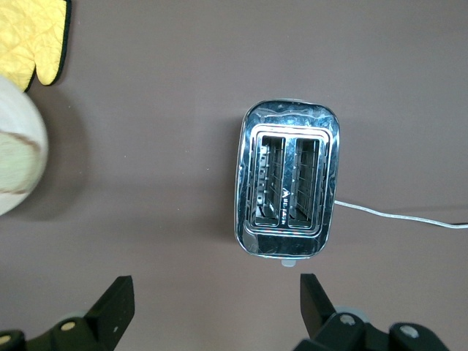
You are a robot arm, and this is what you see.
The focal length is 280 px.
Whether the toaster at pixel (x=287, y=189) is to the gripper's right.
yes
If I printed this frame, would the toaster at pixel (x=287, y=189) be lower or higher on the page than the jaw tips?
higher
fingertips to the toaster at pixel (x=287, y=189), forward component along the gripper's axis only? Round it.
approx. 27 cm
